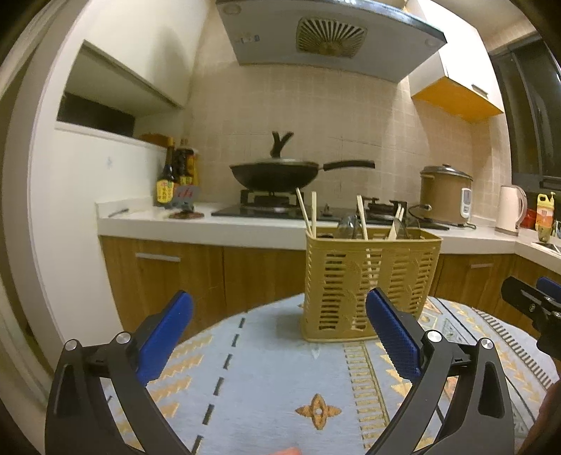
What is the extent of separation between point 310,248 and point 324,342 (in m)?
0.133

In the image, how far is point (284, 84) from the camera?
928mm

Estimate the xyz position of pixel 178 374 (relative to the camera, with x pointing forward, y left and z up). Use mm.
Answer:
(184, 115, -165)

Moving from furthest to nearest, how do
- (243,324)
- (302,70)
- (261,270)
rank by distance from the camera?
(302,70) → (261,270) → (243,324)

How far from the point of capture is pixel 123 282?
0.499m

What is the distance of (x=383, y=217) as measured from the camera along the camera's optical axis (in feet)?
2.236

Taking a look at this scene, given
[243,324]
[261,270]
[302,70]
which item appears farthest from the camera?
[302,70]

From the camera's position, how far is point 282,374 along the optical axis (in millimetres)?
202

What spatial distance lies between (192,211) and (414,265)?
0.501m

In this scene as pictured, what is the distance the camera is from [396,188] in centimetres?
101.5

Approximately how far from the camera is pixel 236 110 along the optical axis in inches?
37.66

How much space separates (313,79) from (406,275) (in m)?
1.071

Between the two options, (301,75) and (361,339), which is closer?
(361,339)

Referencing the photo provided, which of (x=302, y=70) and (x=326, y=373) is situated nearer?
(x=326, y=373)

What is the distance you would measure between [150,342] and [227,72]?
123.6 centimetres

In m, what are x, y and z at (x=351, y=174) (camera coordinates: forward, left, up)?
(1.009, -0.347, 0.261)

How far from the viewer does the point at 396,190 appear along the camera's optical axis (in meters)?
1.017

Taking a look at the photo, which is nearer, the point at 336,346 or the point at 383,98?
the point at 336,346

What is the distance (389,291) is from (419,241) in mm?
73

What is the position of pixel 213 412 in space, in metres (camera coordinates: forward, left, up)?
(0.142, 0.064, -0.175)

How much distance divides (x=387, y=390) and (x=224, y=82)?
1271mm

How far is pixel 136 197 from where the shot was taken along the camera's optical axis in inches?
25.87

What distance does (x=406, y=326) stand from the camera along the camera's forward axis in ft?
0.228
